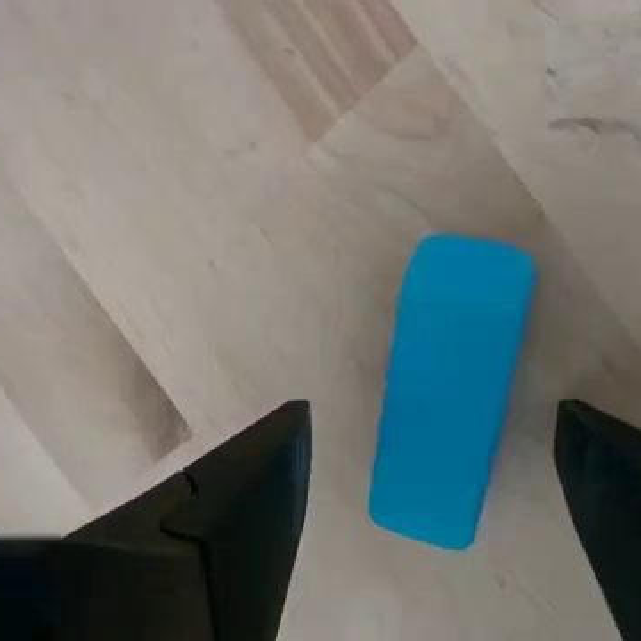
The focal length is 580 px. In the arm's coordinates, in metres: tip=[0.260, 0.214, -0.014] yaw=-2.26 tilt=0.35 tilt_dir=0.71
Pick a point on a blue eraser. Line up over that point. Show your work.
Blue eraser: at (453, 387)
Going straight down, the gripper lands at: (436, 421)
Offset right in the image ≈ 0.005 m
Offset up in the image ≈ 0.010 m
Image right, in the arm's axes = (cos(yaw), sin(yaw)) = (cos(-2.26), sin(-2.26)) = (-0.636, -0.772)
Image up, in the arm's axes = (-sin(yaw), cos(yaw)) = (0.772, -0.636)
Move = offset right · image right + offset up · image up = 0.005 · (-0.636, -0.772) + 0.010 · (0.772, -0.636) = (0.005, -0.010) m
Goal = tip + move = (0.260, 0.214) + (0.005, -0.010) = (0.265, 0.204) m
Distance to move = √(0.005² + (-0.010)²) = 0.011 m
Lined up before the move (within 0.02 m)? 0.011 < 0.02, so yes
